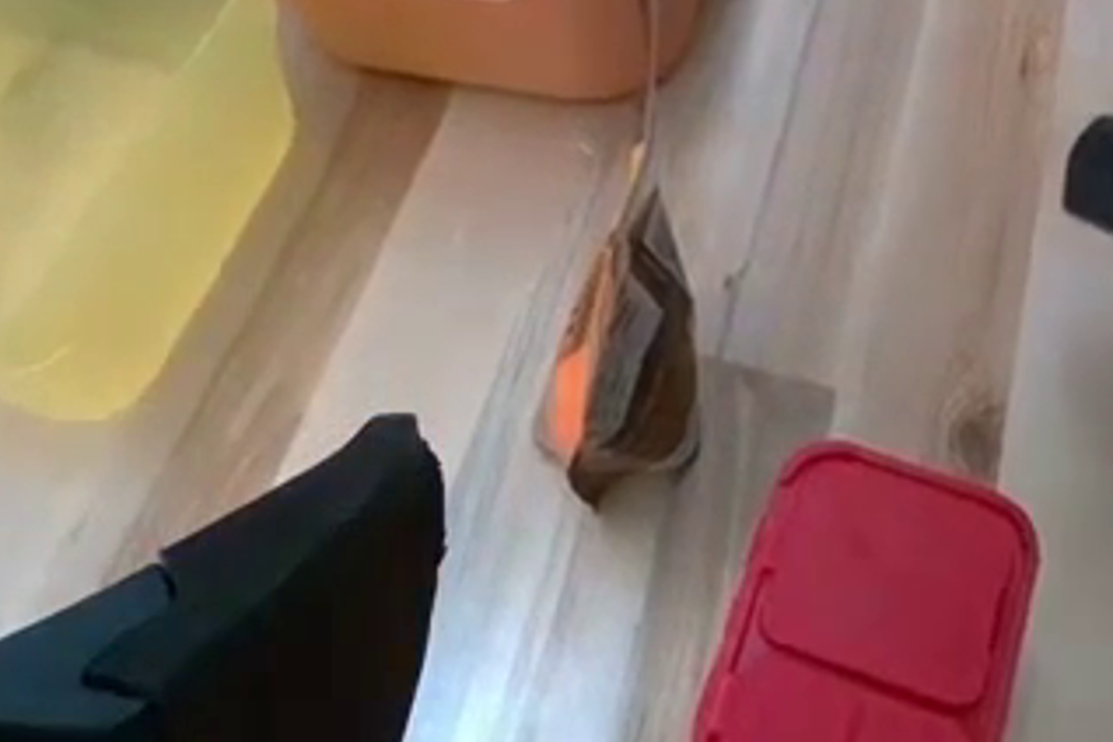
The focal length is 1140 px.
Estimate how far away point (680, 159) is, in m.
0.336
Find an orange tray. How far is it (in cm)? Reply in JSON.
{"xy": [547, 36], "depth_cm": 30.5}
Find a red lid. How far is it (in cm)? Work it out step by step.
Position in the image: (873, 631)
Edge pixels: (730, 619), (1007, 707)
Size in the image = sqrt((1007 - 730)^2 + (707 - 619)^2) = 291 px
True size ≈ 4.8 cm
Distance = focal length * true size / size in the image = 1140 * 4.8 / 291 = 18.8 cm
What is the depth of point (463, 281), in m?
0.316
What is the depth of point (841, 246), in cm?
32.2
